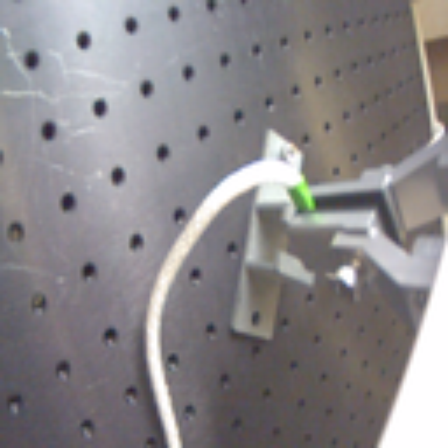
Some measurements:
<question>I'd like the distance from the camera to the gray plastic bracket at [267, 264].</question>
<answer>18.9 cm</answer>
